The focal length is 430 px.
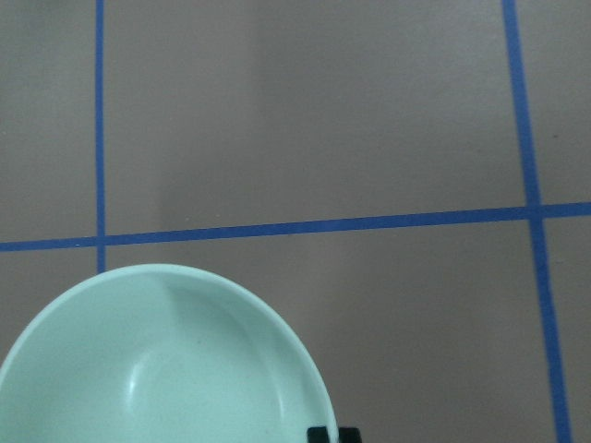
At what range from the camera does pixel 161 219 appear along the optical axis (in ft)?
1.321

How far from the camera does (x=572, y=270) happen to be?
0.309 meters

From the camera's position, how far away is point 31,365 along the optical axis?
6.97 inches

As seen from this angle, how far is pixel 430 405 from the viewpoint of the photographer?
32.8 centimetres

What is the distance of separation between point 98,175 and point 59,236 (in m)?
0.076

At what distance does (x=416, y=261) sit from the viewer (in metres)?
0.338

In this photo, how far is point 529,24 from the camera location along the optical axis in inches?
12.92

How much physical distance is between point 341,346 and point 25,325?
1.079 ft

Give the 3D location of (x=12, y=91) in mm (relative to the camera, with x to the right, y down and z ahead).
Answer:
(-310, -141, 465)

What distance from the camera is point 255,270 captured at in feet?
1.227

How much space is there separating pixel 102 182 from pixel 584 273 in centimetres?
42.5

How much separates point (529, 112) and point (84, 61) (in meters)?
0.421

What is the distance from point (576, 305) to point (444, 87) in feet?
0.628

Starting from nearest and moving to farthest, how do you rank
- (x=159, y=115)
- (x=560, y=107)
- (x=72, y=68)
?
1. (x=560, y=107)
2. (x=159, y=115)
3. (x=72, y=68)

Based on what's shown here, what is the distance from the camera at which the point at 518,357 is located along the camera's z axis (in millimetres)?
314

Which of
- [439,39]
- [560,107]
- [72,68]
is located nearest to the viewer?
[560,107]

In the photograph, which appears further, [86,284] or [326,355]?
[326,355]

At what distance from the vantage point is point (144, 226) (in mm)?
407

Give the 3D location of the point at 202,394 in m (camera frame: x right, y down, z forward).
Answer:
(-0.042, 0.080, 0.194)

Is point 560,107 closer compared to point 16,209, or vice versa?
point 560,107

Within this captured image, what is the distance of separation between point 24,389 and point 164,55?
33.1 centimetres

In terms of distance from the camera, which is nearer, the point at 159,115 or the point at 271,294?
the point at 271,294

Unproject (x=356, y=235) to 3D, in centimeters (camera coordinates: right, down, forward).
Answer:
(5.1, 1.3, 35.2)
